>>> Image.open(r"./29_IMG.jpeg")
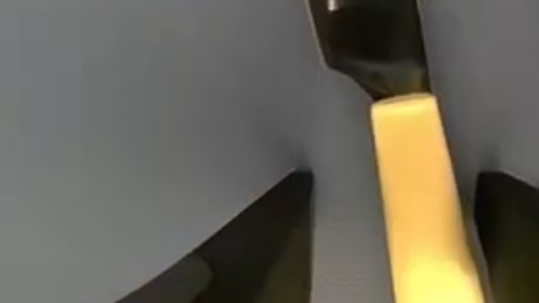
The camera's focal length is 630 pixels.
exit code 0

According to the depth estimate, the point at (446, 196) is 10.7cm from the camera.
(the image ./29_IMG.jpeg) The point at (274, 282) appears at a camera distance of 7.3cm.
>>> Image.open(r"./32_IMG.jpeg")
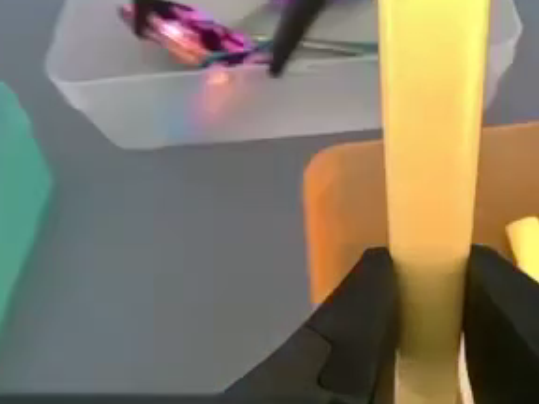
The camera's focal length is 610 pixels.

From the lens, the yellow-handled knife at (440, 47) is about 7.1cm away.
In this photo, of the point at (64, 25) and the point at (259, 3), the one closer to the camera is the point at (64, 25).
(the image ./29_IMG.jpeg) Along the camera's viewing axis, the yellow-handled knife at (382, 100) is 10.6cm out.
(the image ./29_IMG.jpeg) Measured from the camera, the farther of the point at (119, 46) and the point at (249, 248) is the point at (119, 46).
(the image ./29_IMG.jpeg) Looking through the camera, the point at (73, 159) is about 12.4cm away.
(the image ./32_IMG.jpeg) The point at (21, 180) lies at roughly 34.5cm from the camera.
